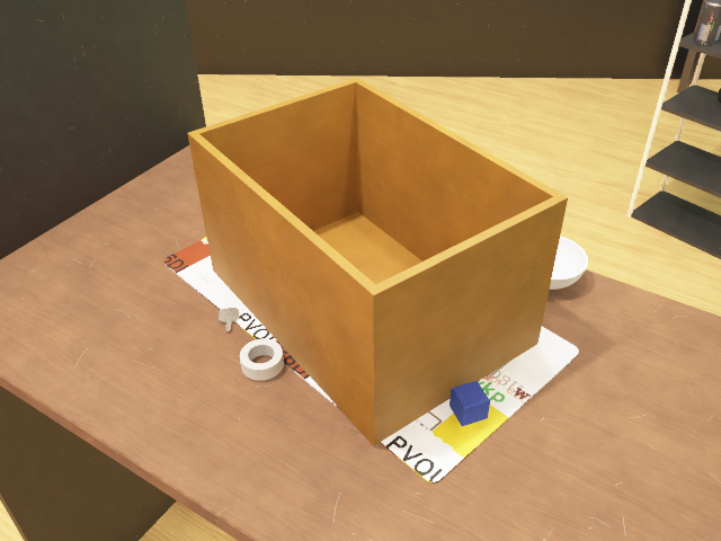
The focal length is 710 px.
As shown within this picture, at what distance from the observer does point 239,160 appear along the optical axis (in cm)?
93.6

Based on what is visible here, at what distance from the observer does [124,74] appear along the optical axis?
3.696 ft

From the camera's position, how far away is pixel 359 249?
1049mm

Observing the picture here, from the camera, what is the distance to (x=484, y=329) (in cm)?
79.9

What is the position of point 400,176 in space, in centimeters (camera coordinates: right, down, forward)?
(5.5, -13.0, 98.7)

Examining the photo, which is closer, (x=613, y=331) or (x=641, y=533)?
(x=641, y=533)

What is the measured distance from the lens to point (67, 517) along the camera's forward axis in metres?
1.371

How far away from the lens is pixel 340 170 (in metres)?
1.056

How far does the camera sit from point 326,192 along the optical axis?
106.1 cm

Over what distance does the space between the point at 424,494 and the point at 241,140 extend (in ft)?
1.612

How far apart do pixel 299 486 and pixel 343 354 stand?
5.71 inches

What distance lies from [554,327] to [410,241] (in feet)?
0.782

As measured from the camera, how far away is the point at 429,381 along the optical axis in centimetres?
78.4

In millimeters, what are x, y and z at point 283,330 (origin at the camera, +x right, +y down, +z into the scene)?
(-95, 74, 876)

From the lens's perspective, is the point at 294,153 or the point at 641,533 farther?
the point at 294,153

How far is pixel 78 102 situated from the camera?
1071 mm

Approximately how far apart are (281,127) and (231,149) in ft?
0.248

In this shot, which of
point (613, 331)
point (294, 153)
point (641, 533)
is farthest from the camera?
point (294, 153)

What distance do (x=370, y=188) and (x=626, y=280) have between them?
1.480 m

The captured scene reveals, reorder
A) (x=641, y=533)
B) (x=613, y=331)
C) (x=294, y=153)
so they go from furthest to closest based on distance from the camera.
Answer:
1. (x=294, y=153)
2. (x=613, y=331)
3. (x=641, y=533)

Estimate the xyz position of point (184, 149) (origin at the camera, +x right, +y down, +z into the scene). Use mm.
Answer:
(-320, -220, 1294)

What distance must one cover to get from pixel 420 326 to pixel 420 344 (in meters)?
0.026
